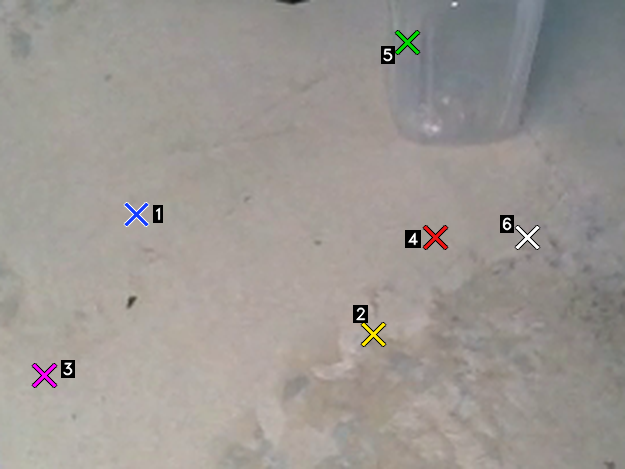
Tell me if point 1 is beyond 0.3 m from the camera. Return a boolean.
true
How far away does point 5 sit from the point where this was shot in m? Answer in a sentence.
It's 0.348 m away.
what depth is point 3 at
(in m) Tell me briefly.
Looks like 0.356 m.
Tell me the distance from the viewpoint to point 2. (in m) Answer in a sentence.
I'd say 0.355 m.
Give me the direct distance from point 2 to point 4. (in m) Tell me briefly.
Somewhere around 0.050 m.
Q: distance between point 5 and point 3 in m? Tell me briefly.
roughly 0.187 m
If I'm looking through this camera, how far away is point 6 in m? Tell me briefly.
0.371 m or so.
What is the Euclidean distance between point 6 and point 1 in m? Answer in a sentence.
That's roughly 0.164 m.
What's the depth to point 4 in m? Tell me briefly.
0.374 m from the camera.
